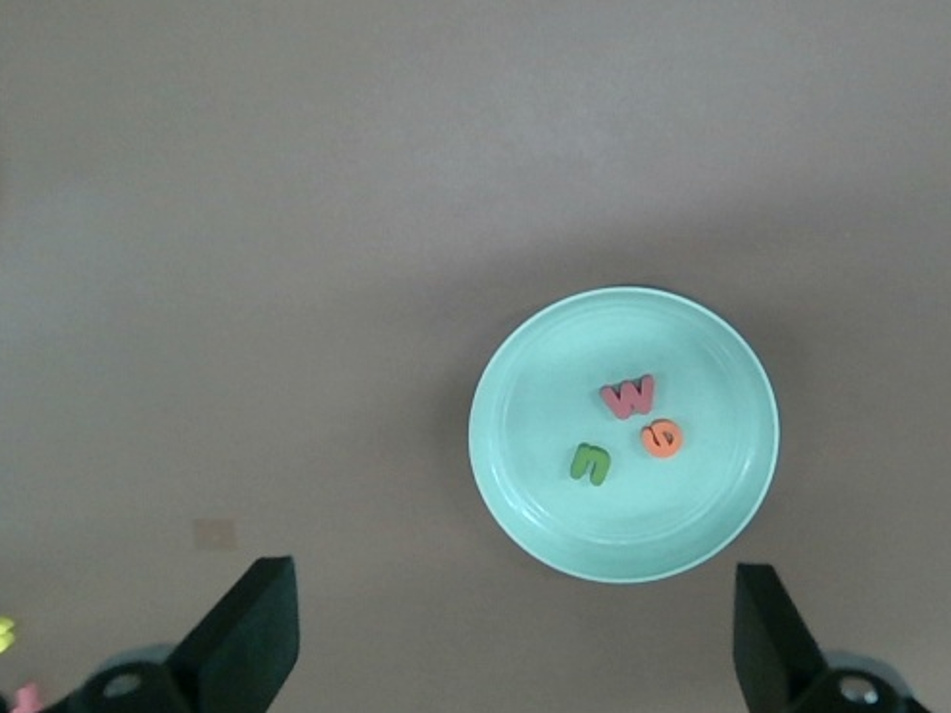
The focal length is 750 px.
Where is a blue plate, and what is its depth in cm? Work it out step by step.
Pixel: (646, 523)
Edge pixels: (469, 434), (777, 434)
Apparent size = 777 − 469 = 308 px
Actual size ≈ 19.8 cm
Distance from the camera = focal length × actual size / apparent size = 750 × 19.8 / 308 = 48.2 cm
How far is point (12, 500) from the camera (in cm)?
52.5
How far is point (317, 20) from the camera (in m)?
0.466
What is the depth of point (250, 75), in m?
0.473
